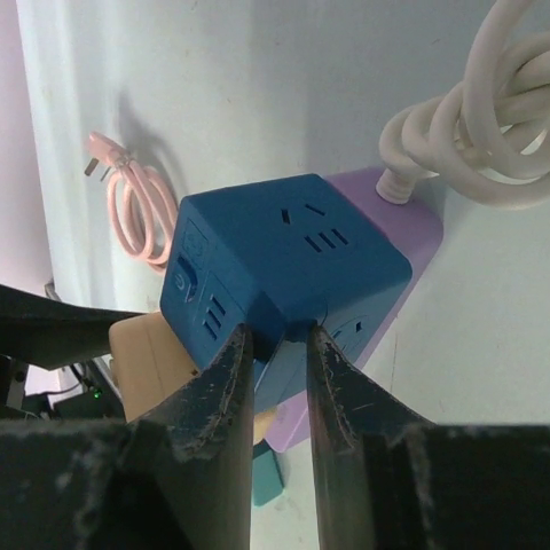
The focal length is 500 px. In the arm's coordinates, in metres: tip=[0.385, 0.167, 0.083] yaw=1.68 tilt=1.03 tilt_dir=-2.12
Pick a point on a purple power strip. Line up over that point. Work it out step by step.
Purple power strip: pixel (411, 226)
Where the gripper would land: (376, 303)
Offset right in the image ≈ -0.007 m (as if seen from straight overhead; perspective puts the point's pixel right of the landing spot)
Offset up in the image ≈ 0.023 m
Image right, in the arm's axes = (cos(yaw), sin(yaw)) = (cos(1.68), sin(1.68)) = (-0.109, 0.994)
Image up, in the arm's axes = (-sin(yaw), cos(yaw)) = (-0.994, -0.109)
Move = offset right × image right + offset up × image up = -0.007 × (-0.109, 0.994) + 0.023 × (-0.994, -0.109) = (-0.022, -0.009) m
New position = tip + move = (0.385, 0.167) + (-0.022, -0.009) = (0.363, 0.158) m
Length of the move = √((-0.022)² + (-0.009)²) = 0.024 m
Already lined up (within 0.02 m)? 0.024 ≥ 0.02, so no
